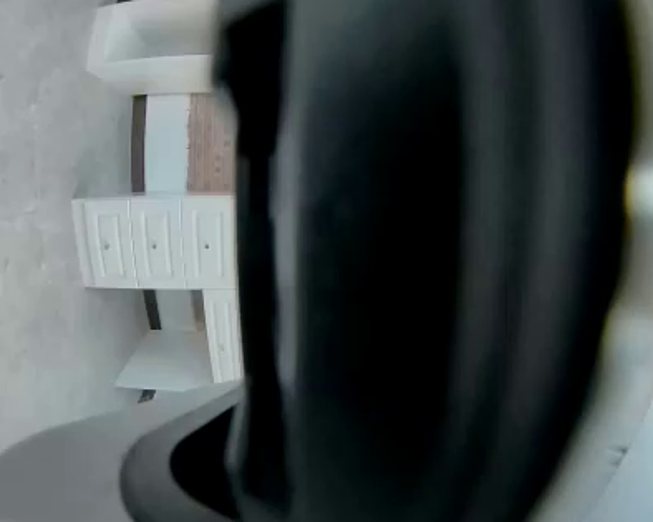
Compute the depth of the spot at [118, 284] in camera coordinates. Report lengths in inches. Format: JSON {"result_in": 35.6}
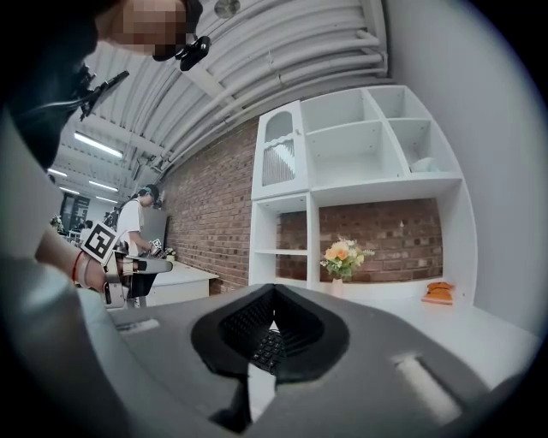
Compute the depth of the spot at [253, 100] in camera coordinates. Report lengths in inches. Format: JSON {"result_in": 46.1}
